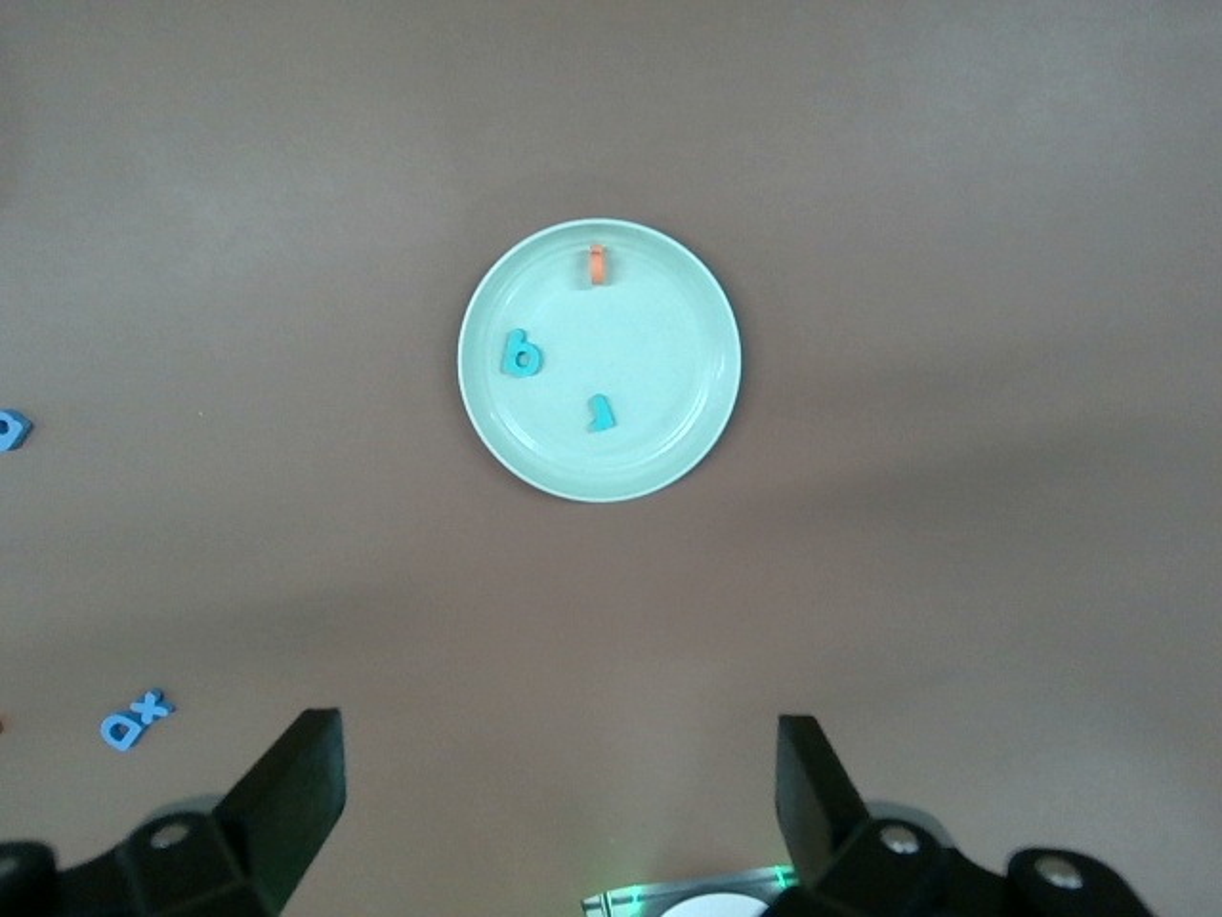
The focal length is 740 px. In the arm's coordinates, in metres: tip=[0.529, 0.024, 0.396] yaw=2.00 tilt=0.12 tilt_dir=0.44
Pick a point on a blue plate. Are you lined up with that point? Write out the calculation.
Blue plate: pixel (600, 386)
Spot straight below the gripper: (594, 417)
Gap right in the picture ~ 0.005 m
Gap up in the picture ~ 0.022 m
Picture right, in the arm's axes = (cos(yaw), sin(yaw)) = (cos(2.00), sin(2.00)) = (-0.416, 0.909)
Picture up, in the arm's axes = (-sin(yaw), cos(yaw)) = (-0.909, -0.416)
Move = gap right * picture right + gap up * picture up = 0.005 * (-0.416, 0.909) + 0.022 * (-0.909, -0.416) = (-0.022, -0.005) m
Goal = tip + move = (0.529, 0.024) + (-0.022, -0.005) = (0.507, 0.019) m
Length of the move = sqrt((-0.022)**2 + (-0.005)**2) = 0.023 m
Lined up (within 0.02 m)? 0.023 >= 0.02, so no
